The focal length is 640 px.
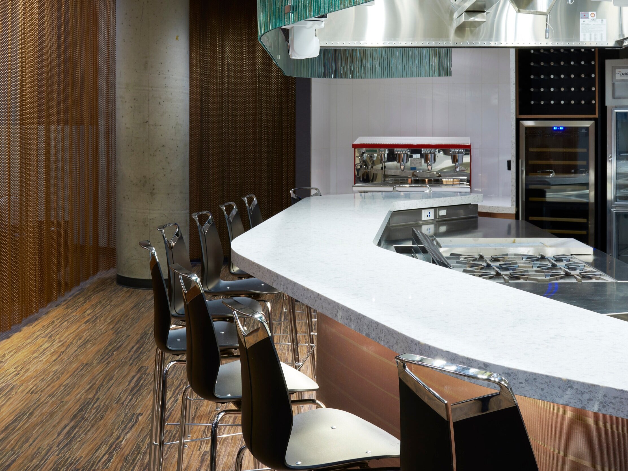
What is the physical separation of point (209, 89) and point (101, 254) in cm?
207

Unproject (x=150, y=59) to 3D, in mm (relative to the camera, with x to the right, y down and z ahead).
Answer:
(-1395, -1506, 5479)

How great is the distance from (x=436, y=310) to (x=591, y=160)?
181 inches

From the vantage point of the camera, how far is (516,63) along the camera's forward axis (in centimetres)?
550

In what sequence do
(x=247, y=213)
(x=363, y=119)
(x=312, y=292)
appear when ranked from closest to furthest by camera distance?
(x=312, y=292) < (x=247, y=213) < (x=363, y=119)

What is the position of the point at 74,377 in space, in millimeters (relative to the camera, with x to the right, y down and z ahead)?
(-1339, 793, 3584)

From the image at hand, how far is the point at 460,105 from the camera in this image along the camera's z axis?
6645 mm

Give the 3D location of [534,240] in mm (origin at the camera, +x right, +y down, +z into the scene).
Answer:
(1182, 25, 3424)

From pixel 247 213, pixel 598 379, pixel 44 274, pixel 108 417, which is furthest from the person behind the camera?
pixel 44 274

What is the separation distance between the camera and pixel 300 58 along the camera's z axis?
10.6 feet

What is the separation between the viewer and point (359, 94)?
6845 mm

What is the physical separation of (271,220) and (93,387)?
136 cm

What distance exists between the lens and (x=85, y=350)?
405cm

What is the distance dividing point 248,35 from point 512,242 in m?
4.40

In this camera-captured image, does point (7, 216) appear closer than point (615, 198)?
Yes

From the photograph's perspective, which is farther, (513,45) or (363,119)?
(363,119)

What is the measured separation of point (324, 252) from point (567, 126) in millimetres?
4034

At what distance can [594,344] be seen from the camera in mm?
1108

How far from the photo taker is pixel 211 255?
9.70 feet

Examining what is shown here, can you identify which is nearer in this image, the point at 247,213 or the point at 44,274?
the point at 247,213

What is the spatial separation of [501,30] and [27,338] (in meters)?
3.47

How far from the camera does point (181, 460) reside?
2111 mm

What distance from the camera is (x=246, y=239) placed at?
249cm
